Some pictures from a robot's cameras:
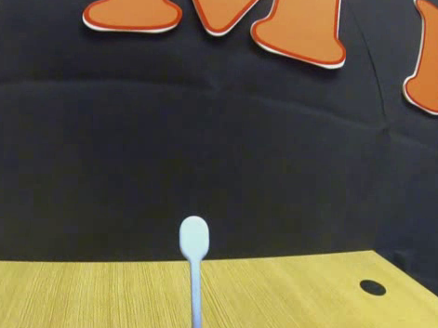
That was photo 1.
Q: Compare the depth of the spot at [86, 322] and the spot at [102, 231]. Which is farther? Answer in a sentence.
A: The spot at [102, 231] lies farther out.
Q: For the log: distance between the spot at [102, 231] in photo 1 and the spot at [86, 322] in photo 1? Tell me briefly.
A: 17 cm or so.
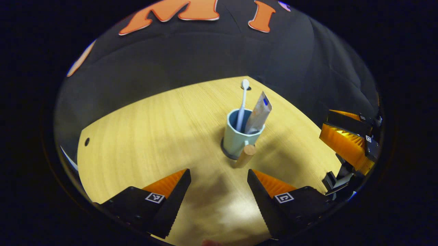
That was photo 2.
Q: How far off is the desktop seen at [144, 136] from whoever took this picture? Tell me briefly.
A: 32 cm from the camera.
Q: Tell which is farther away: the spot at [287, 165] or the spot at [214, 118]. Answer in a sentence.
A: That would be the spot at [214, 118].
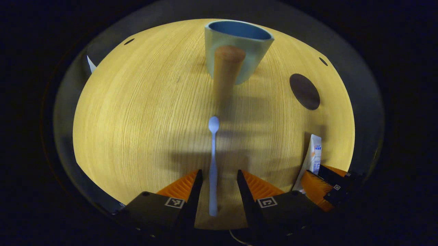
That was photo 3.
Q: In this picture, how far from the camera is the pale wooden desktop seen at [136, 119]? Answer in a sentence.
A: It's about 14 cm away.
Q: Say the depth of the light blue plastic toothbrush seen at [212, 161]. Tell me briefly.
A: 14 cm, roughly.
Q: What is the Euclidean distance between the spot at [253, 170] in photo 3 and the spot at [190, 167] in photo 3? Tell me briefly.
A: Straight line: 9 cm.
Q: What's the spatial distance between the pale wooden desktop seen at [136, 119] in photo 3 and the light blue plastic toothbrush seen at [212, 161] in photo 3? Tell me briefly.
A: Somewhere around 14 cm.
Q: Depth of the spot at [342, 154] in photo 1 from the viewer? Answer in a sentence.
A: The camera is 52 cm from the spot at [342, 154] in photo 1.
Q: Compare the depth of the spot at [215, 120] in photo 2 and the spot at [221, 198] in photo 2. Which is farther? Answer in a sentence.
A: The spot at [215, 120] in photo 2 is more distant.
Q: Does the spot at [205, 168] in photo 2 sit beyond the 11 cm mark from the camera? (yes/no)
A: yes
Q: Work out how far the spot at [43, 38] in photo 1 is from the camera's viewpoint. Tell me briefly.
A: Around 32 cm.
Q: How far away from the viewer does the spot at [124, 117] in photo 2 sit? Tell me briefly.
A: Looks like 36 cm.
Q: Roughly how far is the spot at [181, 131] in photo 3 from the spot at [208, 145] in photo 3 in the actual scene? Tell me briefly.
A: Just about 4 cm.
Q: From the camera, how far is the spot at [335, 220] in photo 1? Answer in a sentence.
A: I'd say 56 cm.
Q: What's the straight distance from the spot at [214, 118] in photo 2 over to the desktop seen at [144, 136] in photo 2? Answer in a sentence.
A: I get 27 cm.
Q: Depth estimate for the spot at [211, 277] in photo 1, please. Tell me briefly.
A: Roughly 44 cm.
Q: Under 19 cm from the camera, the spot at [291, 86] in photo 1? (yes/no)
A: no
